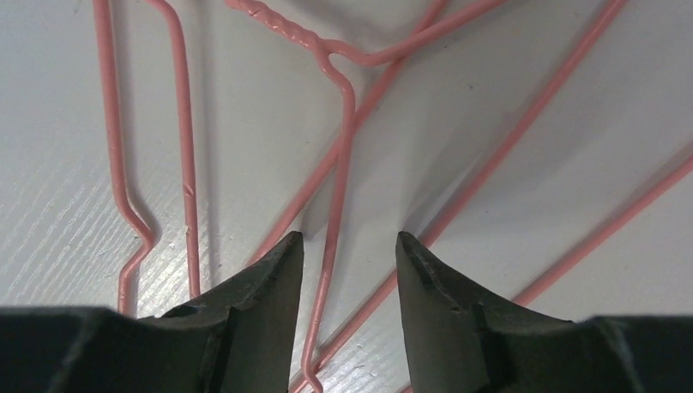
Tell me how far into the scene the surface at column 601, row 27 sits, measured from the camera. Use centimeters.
11.3 centimeters

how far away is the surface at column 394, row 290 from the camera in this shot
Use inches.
6.4 inches

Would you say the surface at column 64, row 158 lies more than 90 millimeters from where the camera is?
Yes

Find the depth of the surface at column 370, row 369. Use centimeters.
18.1 centimeters

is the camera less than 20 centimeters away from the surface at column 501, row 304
Yes

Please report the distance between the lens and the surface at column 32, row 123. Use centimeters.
14.0 centimeters

